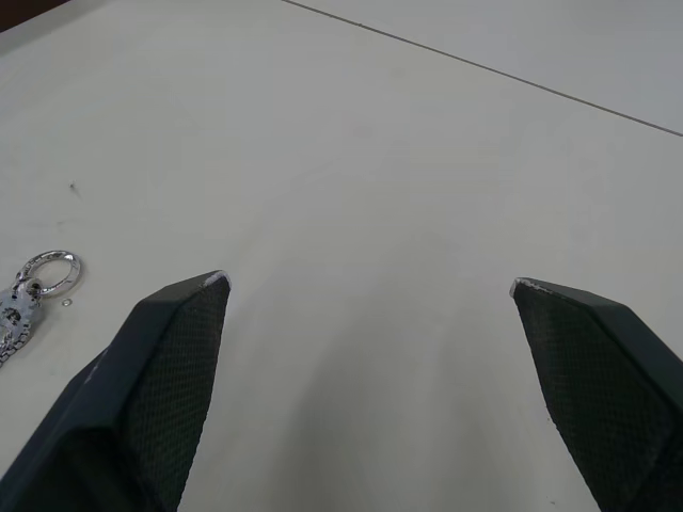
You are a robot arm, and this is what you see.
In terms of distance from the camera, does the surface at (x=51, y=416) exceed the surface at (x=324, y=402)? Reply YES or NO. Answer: NO
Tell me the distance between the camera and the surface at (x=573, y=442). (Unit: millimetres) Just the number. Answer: 76
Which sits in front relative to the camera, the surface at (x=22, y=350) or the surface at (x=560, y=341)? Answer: surface at (x=560, y=341)
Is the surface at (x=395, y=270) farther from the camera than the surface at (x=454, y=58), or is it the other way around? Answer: surface at (x=454, y=58)
